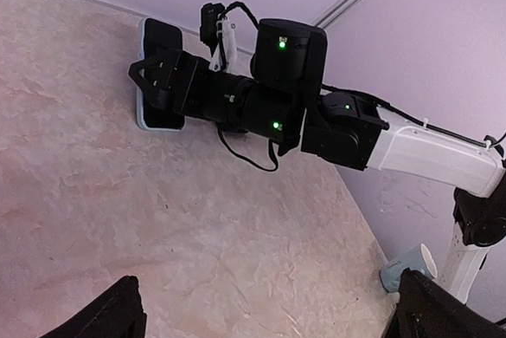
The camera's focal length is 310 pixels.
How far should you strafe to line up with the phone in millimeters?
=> Left: 142 millimeters
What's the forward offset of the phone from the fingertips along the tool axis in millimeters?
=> ~334 millimeters
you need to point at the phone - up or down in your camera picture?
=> Up
